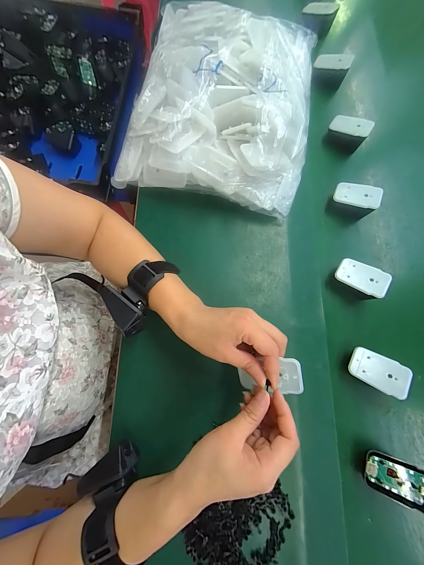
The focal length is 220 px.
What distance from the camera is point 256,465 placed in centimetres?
18.8

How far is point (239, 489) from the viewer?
0.18m

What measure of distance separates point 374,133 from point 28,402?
1.36 m

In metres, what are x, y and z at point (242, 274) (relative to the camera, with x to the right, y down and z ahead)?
(0.048, -0.013, 0.343)

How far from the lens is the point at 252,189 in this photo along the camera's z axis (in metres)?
0.33

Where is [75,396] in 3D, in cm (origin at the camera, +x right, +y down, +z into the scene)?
(-19.7, 16.5, 31.9)

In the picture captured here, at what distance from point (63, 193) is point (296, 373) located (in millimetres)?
321

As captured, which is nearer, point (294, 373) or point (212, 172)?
point (294, 373)

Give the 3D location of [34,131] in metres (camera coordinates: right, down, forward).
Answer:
(-0.434, -0.369, 0.540)

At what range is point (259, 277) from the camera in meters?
0.34

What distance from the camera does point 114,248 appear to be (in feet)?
0.91

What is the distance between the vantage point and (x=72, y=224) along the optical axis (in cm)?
25.1

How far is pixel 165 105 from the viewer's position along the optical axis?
1.003 ft

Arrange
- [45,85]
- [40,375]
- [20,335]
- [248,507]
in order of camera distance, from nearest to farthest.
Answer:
[20,335] → [40,375] → [248,507] → [45,85]

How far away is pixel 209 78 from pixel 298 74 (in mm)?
138

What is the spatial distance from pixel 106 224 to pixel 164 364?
20.4 cm

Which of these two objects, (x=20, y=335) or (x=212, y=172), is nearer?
(x=20, y=335)

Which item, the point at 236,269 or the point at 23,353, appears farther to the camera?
the point at 236,269

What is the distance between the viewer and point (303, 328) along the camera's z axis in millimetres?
322

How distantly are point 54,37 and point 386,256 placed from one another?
0.95 meters

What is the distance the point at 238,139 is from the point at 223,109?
0.152 ft

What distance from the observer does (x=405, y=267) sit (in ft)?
1.21

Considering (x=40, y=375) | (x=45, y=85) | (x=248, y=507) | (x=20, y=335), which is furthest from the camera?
(x=45, y=85)
